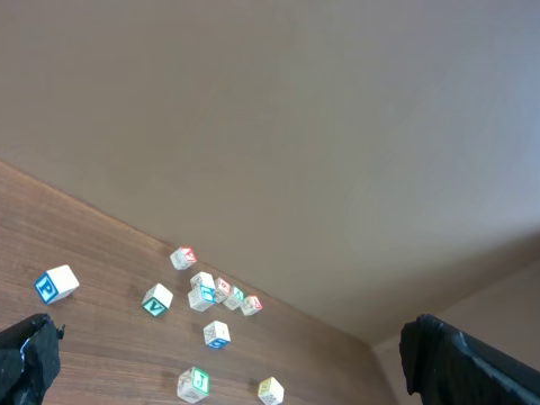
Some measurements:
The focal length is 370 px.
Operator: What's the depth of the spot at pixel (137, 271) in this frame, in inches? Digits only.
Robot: 21.5
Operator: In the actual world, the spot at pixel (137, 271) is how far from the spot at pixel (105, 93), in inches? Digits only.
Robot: 10.4
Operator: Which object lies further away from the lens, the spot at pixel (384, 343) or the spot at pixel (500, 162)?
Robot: spot at pixel (384, 343)
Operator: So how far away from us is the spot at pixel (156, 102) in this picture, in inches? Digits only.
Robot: 18.4
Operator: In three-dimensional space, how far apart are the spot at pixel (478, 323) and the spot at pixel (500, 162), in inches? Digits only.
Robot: 22.6
